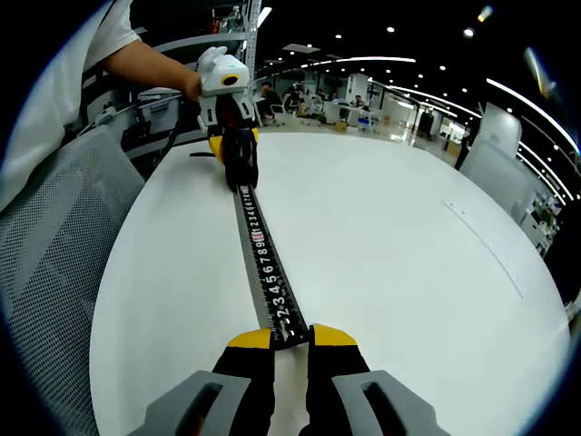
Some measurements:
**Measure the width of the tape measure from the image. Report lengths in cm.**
approx. 3.0 centimetres

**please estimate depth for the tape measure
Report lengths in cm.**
approx. 12.3 centimetres

